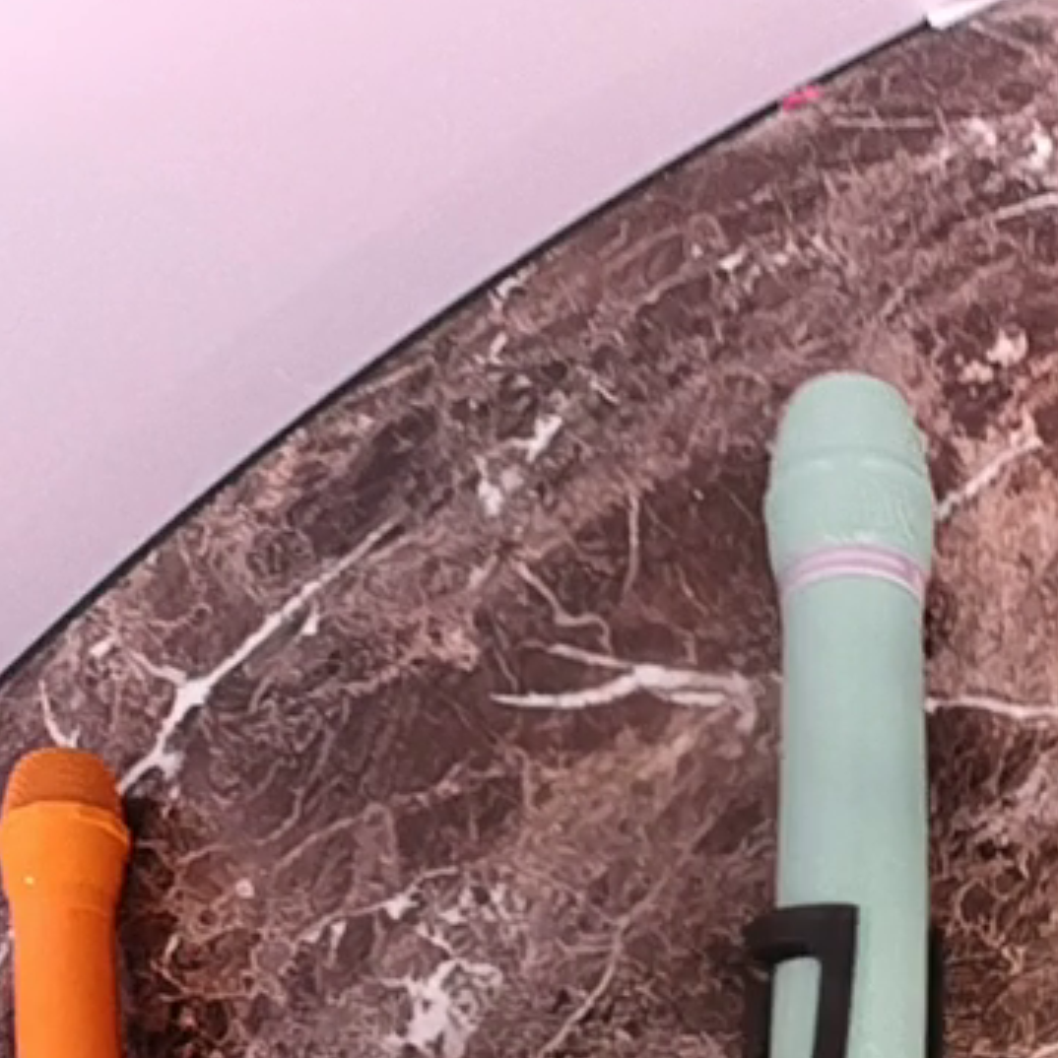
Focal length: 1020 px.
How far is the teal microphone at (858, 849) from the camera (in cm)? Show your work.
True size ≈ 3.2 cm
Edges: (778, 850), (925, 849)
Size in the image = √((925 - 778)² + (850 - 849)²) = 147 px
Distance = focal length × true size / size in the image = 1020 × 3.2 / 147 = 22.2 cm
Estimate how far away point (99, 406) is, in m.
0.37
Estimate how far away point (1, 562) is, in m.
0.39
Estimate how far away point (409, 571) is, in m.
0.34
